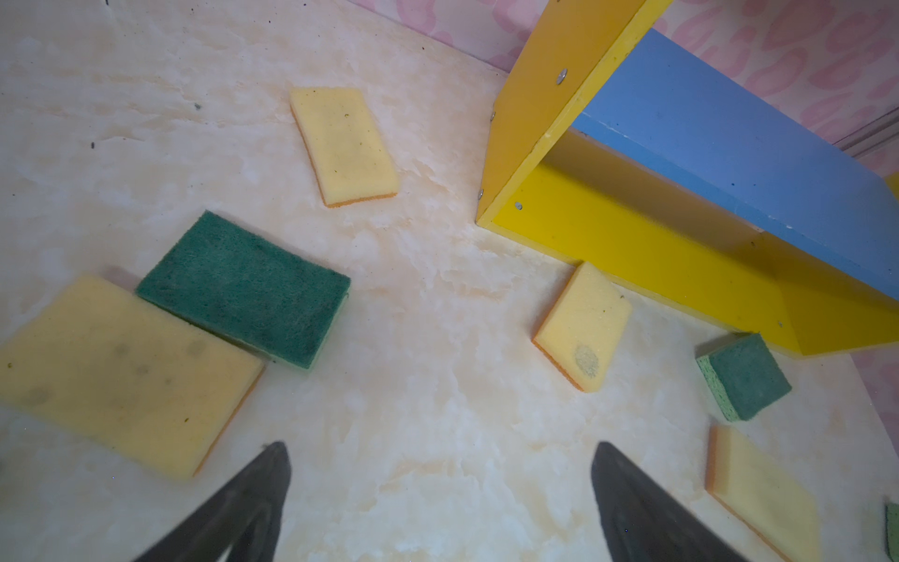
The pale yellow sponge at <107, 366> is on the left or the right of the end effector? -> Left.
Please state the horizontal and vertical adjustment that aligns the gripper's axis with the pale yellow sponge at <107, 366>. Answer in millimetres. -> 185mm left, 32mm down.
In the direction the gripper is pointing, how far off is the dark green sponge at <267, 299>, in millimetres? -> 131mm.
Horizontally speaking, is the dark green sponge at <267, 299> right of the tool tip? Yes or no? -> No.
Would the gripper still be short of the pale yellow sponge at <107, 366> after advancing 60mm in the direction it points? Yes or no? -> Yes.
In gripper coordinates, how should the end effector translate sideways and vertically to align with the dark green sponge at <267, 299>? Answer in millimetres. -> 117mm left, 22mm down.
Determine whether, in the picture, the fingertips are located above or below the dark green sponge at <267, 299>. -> Below.
